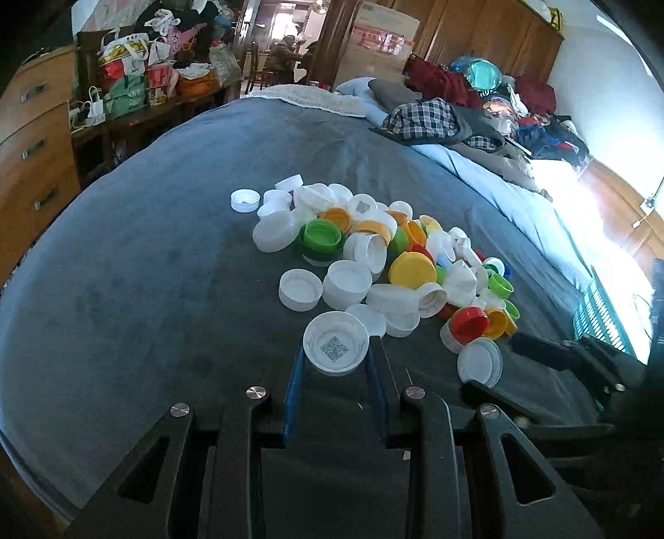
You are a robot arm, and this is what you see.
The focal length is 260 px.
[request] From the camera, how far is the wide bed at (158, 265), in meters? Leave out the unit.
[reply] 0.162
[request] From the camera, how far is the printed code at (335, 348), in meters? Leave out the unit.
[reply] 0.112
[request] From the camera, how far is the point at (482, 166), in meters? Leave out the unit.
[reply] 0.654
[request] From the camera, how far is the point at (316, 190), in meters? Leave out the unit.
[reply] 0.232
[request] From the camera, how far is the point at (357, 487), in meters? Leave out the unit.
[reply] 0.100
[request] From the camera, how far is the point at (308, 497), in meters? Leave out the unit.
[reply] 0.091
